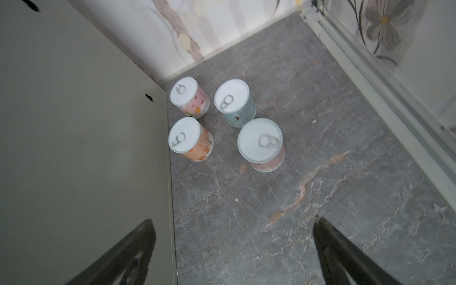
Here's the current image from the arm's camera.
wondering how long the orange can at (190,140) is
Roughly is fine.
Around 96 millimeters, longest side.
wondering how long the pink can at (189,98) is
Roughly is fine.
Around 99 millimeters, longest side.
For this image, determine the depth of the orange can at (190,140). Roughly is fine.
The orange can at (190,140) sits about 320 millimeters away.
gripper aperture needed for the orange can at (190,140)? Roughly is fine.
68 millimeters, roughly.
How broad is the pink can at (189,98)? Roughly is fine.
Around 67 millimeters across.
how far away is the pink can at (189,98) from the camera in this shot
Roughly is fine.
367 millimeters.
